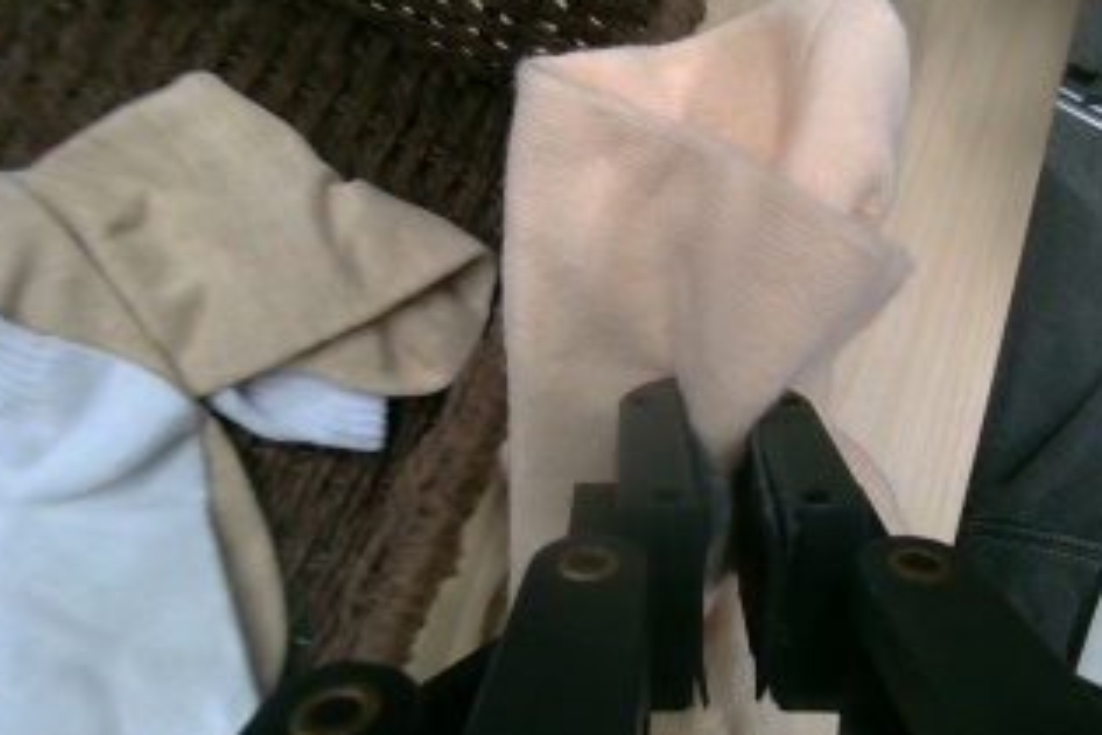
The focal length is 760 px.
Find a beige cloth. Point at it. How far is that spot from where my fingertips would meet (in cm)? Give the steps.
Where the fingertips would meet: pixel (698, 446), depth ≈ 11.4 cm
Beige cloth: pixel (183, 246), depth ≈ 20.9 cm
Forward = object depth − fingertip depth = 20.9 − 11.4 = 9.5 cm
Right of the fingertips ≈ -13.4 cm
Down from the fingertips ≈ -4.9 cm
Total distance = √(forward² + right² + down²) = √(9.5² + (-13.4)² + (-4.9)²) = 17.1 cm
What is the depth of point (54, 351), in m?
0.19
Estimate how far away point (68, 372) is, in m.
0.19
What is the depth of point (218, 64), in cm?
23.8
